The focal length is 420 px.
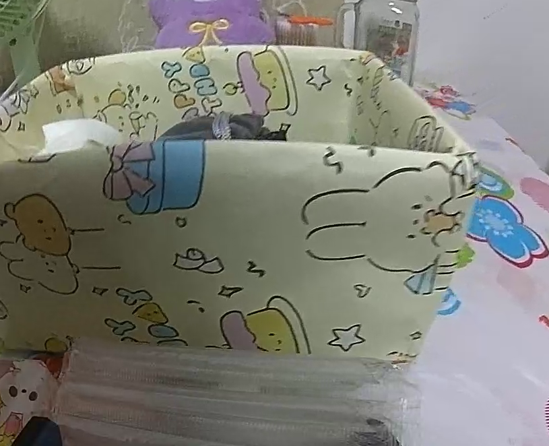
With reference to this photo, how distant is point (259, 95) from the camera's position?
242 millimetres

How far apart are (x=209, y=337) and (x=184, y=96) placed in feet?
0.505

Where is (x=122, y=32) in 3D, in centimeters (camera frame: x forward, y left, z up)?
(54.0, 20.6, 29.3)

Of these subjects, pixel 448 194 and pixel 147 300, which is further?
pixel 147 300

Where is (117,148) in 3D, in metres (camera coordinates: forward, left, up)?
(0.106, 0.041, 0.022)

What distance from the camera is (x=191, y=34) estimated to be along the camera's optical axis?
1.430 feet

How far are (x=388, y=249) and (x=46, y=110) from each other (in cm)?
19.5

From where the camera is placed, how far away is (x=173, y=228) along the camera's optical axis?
0.388ft

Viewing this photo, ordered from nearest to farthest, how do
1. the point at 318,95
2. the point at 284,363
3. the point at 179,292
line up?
the point at 284,363 < the point at 179,292 < the point at 318,95

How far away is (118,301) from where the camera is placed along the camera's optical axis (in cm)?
13.5

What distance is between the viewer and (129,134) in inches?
9.83

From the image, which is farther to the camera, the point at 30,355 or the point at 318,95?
the point at 318,95

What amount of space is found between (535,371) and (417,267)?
0.108 metres

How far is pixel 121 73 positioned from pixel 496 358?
0.843ft

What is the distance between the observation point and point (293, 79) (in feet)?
0.781

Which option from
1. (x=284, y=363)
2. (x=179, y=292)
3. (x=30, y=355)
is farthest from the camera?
(x=30, y=355)

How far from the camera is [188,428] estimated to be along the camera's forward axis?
0.093 m

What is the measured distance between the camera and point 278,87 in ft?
0.787

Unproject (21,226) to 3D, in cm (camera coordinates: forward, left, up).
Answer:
(11.2, 7.7, 0.2)

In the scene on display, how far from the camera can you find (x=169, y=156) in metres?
0.106

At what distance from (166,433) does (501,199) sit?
0.306 meters

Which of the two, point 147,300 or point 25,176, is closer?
point 25,176

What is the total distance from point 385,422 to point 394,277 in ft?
0.183
